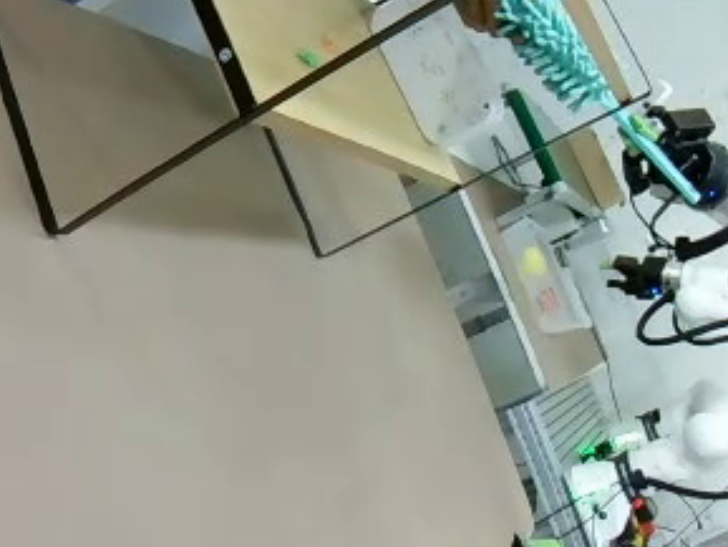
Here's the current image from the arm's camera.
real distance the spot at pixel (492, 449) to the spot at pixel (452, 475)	21.2cm
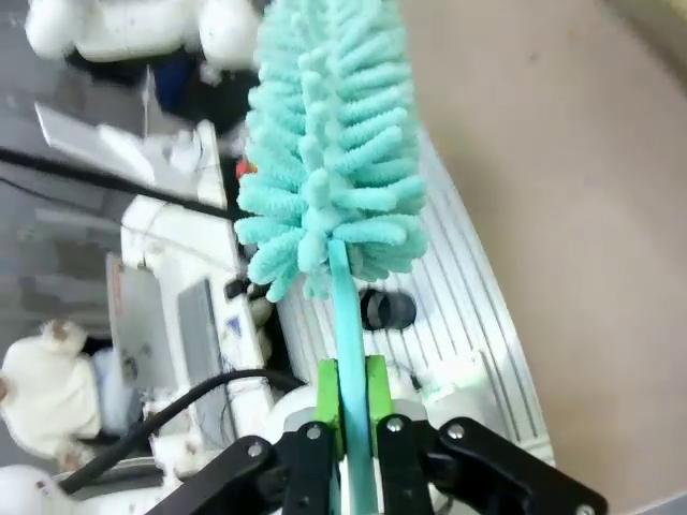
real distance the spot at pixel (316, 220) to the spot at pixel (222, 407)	75.6cm
